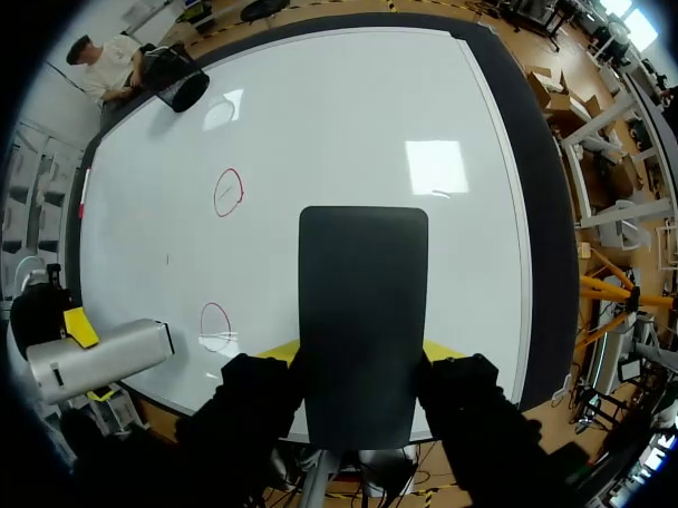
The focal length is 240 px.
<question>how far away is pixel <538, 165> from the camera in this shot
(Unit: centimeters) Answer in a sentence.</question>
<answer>From where the picture was taken, pixel <538, 165> is about 20.4 centimeters away.</answer>
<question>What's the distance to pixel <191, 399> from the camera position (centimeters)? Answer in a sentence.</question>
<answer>In camera coordinates, pixel <191, 399> has a depth of 25.1 centimeters.</answer>
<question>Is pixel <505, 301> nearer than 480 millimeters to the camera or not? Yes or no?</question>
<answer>yes</answer>
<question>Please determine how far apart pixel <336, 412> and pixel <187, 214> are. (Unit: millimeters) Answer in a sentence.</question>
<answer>The distance separating pixel <336, 412> and pixel <187, 214> is roughly 285 millimeters.</answer>
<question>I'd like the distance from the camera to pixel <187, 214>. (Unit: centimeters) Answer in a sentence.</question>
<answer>Pixel <187, 214> has a depth from the camera of 25.7 centimeters.</answer>
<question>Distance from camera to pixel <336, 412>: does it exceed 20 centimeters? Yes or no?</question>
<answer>no</answer>
